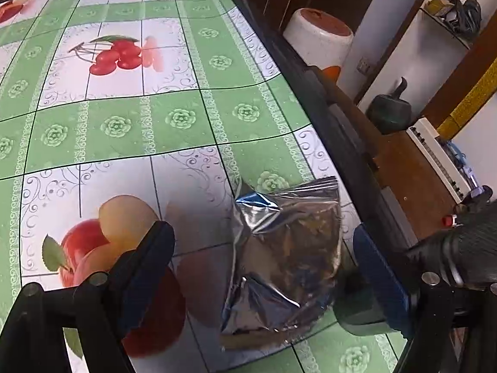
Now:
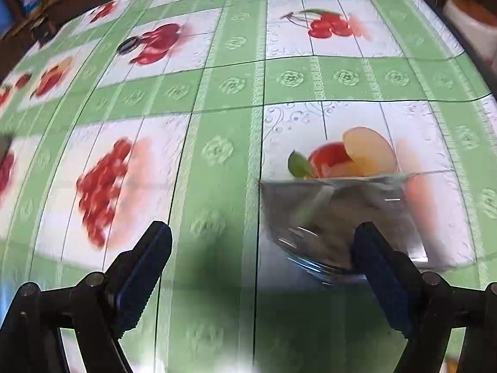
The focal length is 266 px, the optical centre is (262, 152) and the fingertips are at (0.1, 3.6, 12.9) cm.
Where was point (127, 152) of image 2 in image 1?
out of view
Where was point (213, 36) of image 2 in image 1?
[2, 80]
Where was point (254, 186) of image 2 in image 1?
[16, 279]
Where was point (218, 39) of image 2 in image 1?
[5, 84]
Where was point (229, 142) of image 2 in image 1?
out of view
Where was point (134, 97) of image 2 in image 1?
out of view
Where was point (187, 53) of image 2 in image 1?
out of view
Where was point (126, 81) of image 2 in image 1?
out of view
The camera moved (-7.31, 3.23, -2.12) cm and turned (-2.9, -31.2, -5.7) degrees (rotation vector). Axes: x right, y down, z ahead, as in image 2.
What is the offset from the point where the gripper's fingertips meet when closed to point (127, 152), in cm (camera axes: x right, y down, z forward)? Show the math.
Same point in image 1: out of view, so can't triangulate
Depth ≈ 20.1 cm
Right of the camera ≈ -11.2 cm
Down from the camera ≈ 0.0 cm
From the fingertips = (right, down, depth) - fingertips = (-11.2, 0.0, 20.1) - (0.1, 3.6, 12.9) = (-11.3, -3.6, 7.2) cm
Would the fingertips close on that exact spot? no
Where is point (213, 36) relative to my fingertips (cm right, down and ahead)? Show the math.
Same point in image 1: (2, 80)
Lens distortion: too large to triangulate
Depth ≈ 27.8 cm
Right of the camera ≈ -5.6 cm
Down from the camera ≈ -13.2 cm
From the fingertips = (right, down, depth) - fingertips = (-5.6, -13.2, 27.8) - (0.1, 3.6, 12.9) = (-5.7, -16.8, 14.9) cm
Would the fingertips close on that exact spot? no
